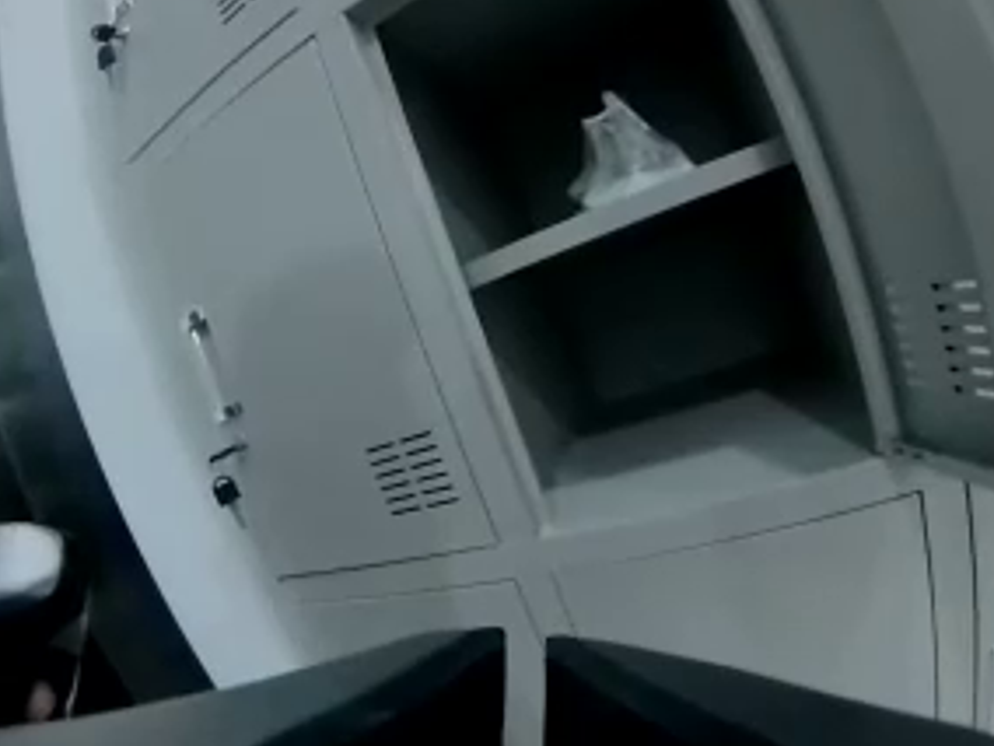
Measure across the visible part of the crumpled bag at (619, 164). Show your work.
Physical size ~ 8.2 cm
Endpoints: (582, 208), (651, 128)
Apparent size = sqrt((651 - 582)**2 + (208 - 128)**2) = 106 px
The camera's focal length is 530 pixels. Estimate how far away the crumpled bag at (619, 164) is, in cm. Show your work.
Distance from the camera = focal length * physical size / apparent size = 530 * 8.2 / 106 = 41.0 cm
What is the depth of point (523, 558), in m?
0.393
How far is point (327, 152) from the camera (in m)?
0.369
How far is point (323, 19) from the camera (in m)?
0.346
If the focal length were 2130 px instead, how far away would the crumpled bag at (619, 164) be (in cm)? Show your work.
Distance from the camera = focal length * physical size / apparent size = 2130 * 8.2 / 106 = 164.8 cm
